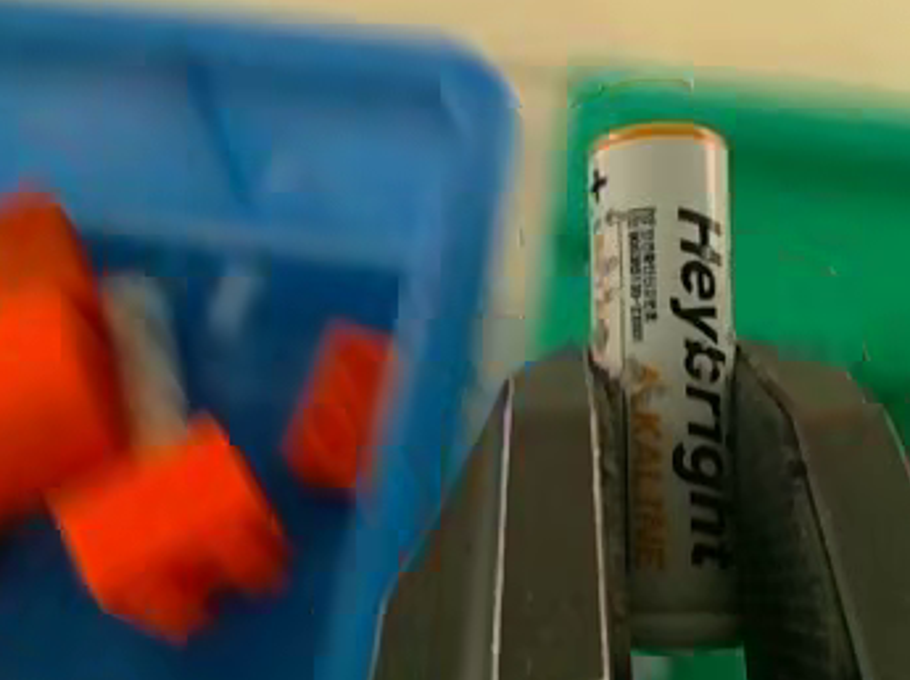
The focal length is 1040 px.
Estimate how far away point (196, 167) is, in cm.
19.9
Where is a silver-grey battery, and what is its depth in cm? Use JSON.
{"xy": [658, 378], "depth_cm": 9.1}
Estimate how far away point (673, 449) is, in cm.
8.8
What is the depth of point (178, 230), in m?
0.212
